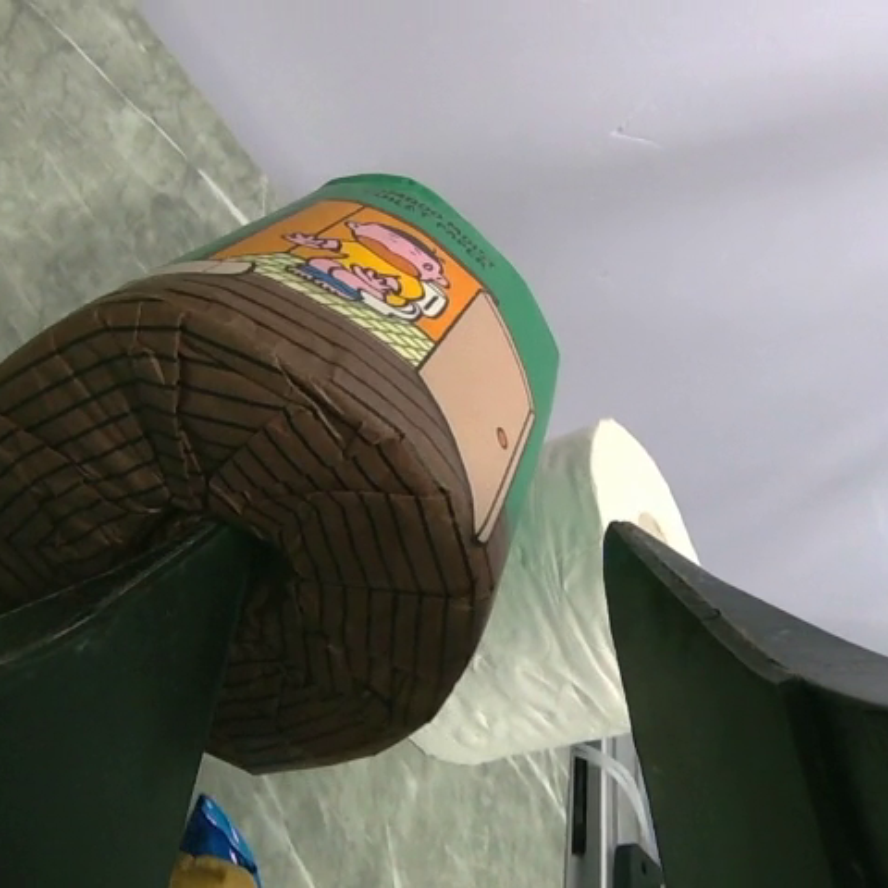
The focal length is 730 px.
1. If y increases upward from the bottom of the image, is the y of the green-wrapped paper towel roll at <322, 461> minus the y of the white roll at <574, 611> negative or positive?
positive
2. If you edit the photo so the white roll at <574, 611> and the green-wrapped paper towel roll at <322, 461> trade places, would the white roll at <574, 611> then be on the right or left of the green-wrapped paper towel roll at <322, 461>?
left
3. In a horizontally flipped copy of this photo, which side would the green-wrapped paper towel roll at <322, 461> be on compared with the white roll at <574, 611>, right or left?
right
